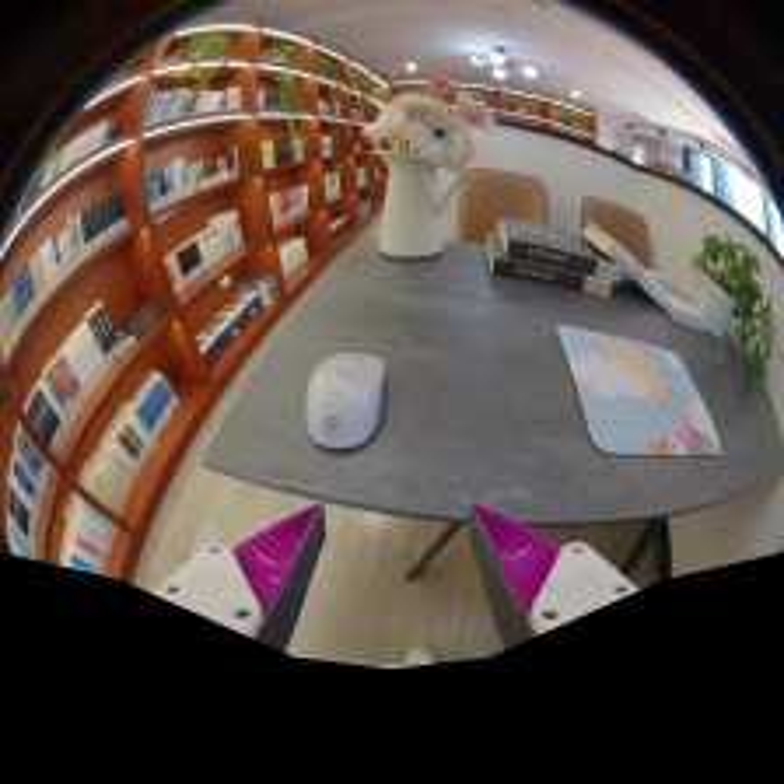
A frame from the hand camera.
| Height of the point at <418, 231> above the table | 5.4 cm |
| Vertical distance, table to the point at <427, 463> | 0.0 cm |
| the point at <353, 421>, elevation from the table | 2.3 cm |
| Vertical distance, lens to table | 21.5 cm |
